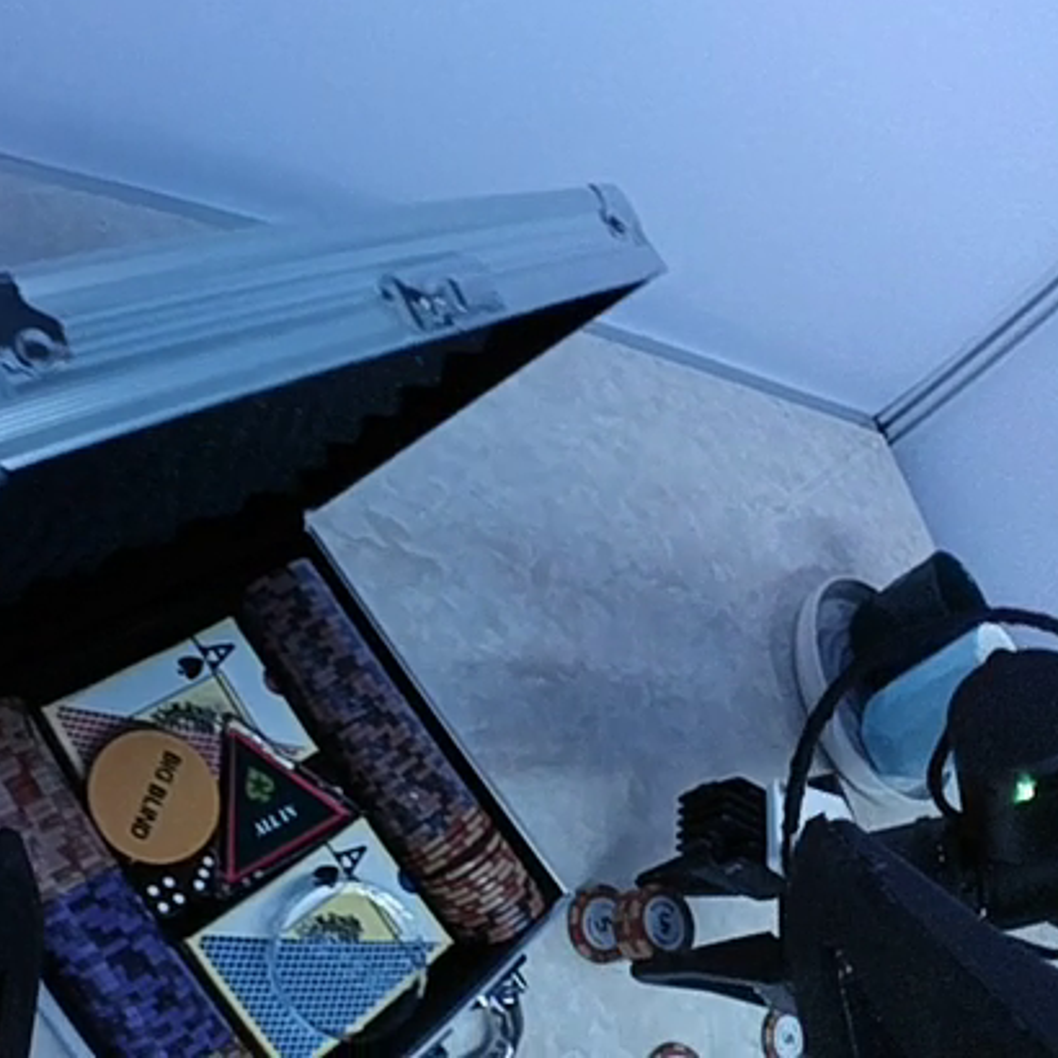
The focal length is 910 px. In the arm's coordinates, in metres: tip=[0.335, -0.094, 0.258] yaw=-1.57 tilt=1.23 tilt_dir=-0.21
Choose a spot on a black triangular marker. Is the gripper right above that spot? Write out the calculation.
Black triangular marker: pixel (277, 811)
Spot straight below the gripper: (62, 1002)
Error right in the picture ≈ 0.072 m
Error up in the picture ≈ 0.083 m
Picture right, in the arm's axes = (cos(yaw), sin(yaw)) = (cos(-1.57), sin(-1.57)) = (0.001, -1.000)
Picture up, in the arm's axes = (-sin(yaw), cos(yaw)) = (1.000, 0.001)
Move = error right × picture right + error up × picture up = 0.072 × (0.001, -1.000) + 0.083 × (1.000, 0.001) = (0.083, -0.072) m
Target = tip + move = (0.335, -0.094) + (0.083, -0.072) = (0.418, -0.166) m
Length of the move = √(0.083² + (-0.072)²) = 0.110 m
Lined up (within 0.02 m)? 0.110 ≥ 0.02, so no
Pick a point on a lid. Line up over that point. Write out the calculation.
Lid: pixel (207, 385)
Spot straight below the gripper: (62, 1002)
Error right in the picture ≈ -0.027 m (measured in the arm's xy plane; from this camera angle, the point appears right of the landing spot)
Error up in the picture ≈ 0.078 m
Picture right, in the arm's axes = (cos(yaw), sin(yaw)) = (cos(-1.57), sin(-1.57)) = (0.001, -1.000)
Picture up, in the arm's axes = (-sin(yaw), cos(yaw)) = (1.000, 0.001)
Move = error right × picture right + error up × picture up = -0.027 × (0.001, -1.000) + 0.078 × (1.000, 0.001) = (0.078, 0.027) m
Target = tip + move = (0.335, -0.094) + (0.078, 0.027) = (0.413, -0.067) m
Length of the move = √(0.078² + 0.027²) = 0.083 m
Already lined up (within 0.02 m)? 0.083 ≥ 0.02, so no
